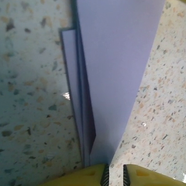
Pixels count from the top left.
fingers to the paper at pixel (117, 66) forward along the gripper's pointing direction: 0.008 m
